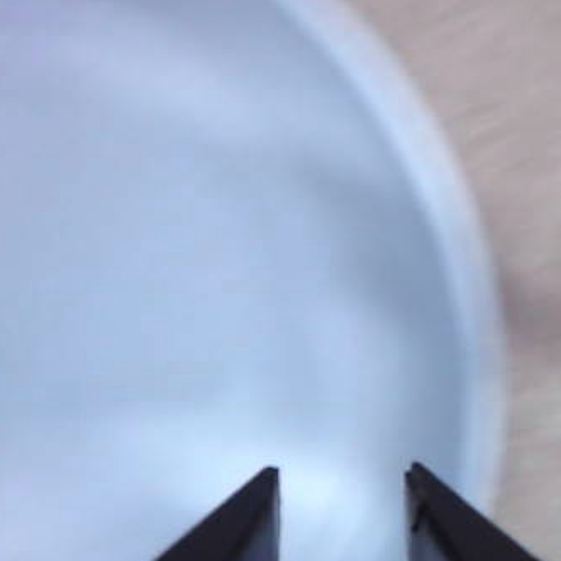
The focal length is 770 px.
Q1. how much do we translate the arm in the plane perpendicular to the gripper's axis to target the blue plate at (44,265)
I need it in centimeters. Digits only. Positive means right and down.
A1. -6.4, -2.8

Q2. Given the gripper's current pointing direction, how far ahead of the fingertips is the blue plate at (44,265)? I need it in centimeters. Digits only.
A2. 4.6

